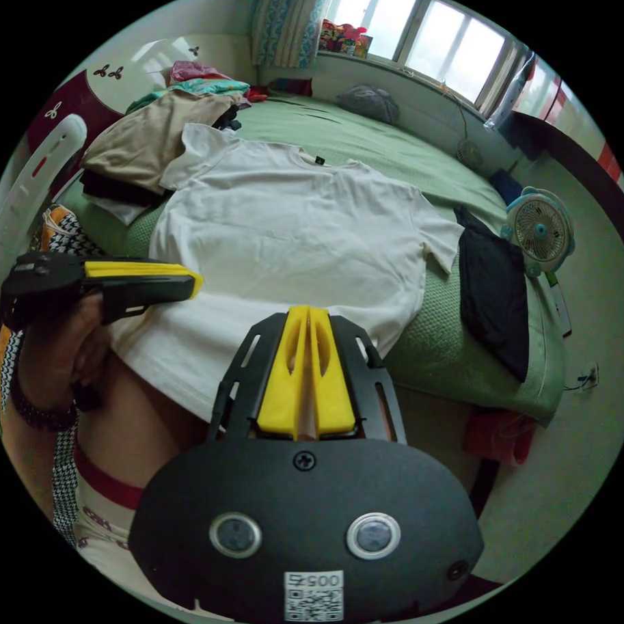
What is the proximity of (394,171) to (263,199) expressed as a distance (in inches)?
17.26

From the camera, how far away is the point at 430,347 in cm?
28.7

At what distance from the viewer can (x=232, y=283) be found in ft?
0.94

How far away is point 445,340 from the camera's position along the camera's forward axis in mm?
284

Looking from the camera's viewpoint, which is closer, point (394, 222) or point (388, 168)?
point (394, 222)

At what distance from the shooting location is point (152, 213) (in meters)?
0.30

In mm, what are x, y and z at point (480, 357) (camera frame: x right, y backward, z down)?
(331, -283, 87)

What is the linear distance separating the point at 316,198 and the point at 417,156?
78.3cm

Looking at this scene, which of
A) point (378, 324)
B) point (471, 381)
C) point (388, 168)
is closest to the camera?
point (378, 324)

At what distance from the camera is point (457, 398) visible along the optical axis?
0.32 metres

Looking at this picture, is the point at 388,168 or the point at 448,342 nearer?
the point at 448,342

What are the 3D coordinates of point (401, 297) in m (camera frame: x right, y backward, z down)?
(0.141, -0.281, -0.023)

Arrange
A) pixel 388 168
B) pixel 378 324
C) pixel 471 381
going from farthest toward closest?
pixel 388 168 → pixel 471 381 → pixel 378 324

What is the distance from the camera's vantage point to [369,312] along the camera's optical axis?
0.864ft

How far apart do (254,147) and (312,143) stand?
0.18 metres

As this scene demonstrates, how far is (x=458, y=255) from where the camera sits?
0.36 meters

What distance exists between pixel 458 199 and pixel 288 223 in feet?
1.83

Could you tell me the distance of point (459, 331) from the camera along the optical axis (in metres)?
0.28

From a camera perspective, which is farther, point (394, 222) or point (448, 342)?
point (394, 222)

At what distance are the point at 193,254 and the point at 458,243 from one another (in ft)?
1.91

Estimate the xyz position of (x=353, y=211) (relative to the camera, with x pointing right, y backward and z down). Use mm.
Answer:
(83, -352, -203)

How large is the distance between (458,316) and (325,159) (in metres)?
0.50

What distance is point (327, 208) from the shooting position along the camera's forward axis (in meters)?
0.34
